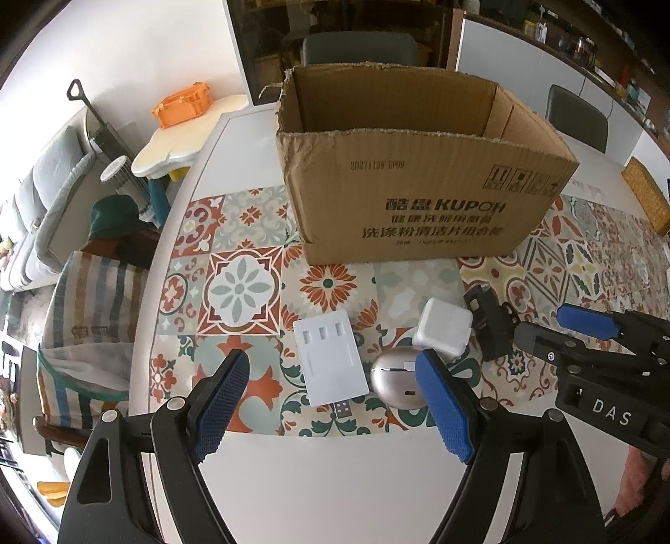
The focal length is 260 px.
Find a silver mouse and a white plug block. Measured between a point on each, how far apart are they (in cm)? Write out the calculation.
Silver mouse: at (392, 375), depth: about 18.1 cm
White plug block: at (329, 355), depth: about 20.3 cm
Gap in the image plane: about 4.8 cm
Depth gap = 20.3 - 18.1 = 2.2 cm
Total distance = sqrt(gap in the image plane^2 + depth gap^2) = sqrt(4.8^2 + 2.2^2) = 5.3 cm
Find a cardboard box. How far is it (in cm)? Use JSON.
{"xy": [401, 163], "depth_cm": 13.7}
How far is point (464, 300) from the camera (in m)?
0.23
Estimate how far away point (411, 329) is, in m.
0.22
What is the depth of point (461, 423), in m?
0.07
